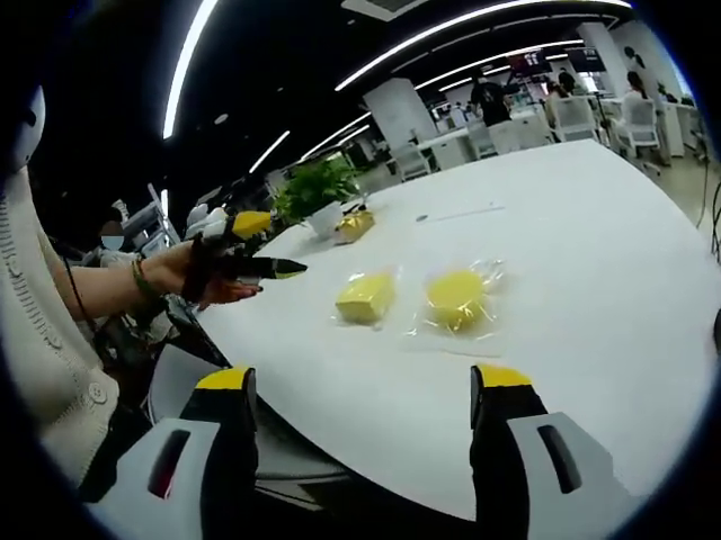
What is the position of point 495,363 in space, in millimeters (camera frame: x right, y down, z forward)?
(141, 104, 209)

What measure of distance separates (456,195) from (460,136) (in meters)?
2.656

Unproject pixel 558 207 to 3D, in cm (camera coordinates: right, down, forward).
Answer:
(40.1, -12.0, 35.4)

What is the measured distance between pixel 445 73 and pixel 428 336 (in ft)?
20.876

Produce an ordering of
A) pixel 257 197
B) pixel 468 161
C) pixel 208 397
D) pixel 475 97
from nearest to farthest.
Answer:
1. pixel 208 397
2. pixel 475 97
3. pixel 468 161
4. pixel 257 197

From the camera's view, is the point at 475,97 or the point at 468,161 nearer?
the point at 475,97

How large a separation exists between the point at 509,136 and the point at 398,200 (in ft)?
7.381

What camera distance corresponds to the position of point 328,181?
0.891 metres

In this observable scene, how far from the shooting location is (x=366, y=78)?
13.224 ft

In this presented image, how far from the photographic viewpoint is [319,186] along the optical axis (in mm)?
886

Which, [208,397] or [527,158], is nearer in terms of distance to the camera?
[208,397]

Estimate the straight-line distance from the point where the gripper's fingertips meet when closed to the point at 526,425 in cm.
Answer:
8.8

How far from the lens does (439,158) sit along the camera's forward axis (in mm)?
2901

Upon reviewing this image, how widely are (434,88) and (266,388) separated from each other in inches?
249.31

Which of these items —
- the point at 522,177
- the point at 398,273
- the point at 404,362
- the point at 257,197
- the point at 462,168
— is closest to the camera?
the point at 404,362

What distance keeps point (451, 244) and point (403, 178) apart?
11.145 ft

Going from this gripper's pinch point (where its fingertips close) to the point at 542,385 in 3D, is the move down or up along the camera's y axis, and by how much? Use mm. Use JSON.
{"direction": "down", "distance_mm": 57}

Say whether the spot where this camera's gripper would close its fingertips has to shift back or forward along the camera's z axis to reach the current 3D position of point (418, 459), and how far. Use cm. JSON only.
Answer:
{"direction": "forward", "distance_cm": 3.4}

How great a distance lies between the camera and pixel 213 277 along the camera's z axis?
277mm

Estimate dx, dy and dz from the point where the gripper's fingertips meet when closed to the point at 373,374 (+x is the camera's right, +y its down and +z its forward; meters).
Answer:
(0.003, 0.086, 0.160)

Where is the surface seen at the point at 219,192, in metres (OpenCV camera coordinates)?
(-3.559, -1.819, 4.954)

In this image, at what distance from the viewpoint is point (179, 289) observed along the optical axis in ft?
0.832

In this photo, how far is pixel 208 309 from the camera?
1147 mm

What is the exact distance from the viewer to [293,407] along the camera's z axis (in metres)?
0.291

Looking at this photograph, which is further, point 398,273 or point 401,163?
point 401,163

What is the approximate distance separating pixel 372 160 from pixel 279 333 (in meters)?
5.347

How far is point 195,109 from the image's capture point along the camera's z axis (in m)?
2.202
